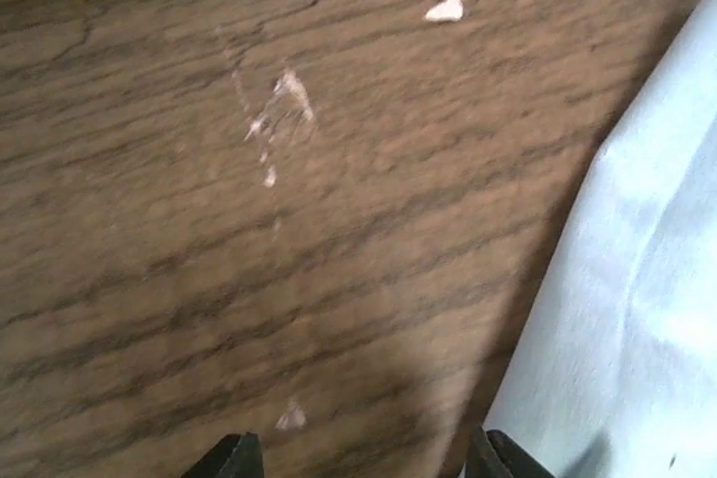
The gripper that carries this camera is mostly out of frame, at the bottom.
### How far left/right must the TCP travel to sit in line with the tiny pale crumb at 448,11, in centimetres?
I'd say 1.7 centimetres to the right.

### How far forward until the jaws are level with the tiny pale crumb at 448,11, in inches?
2.1 inches.

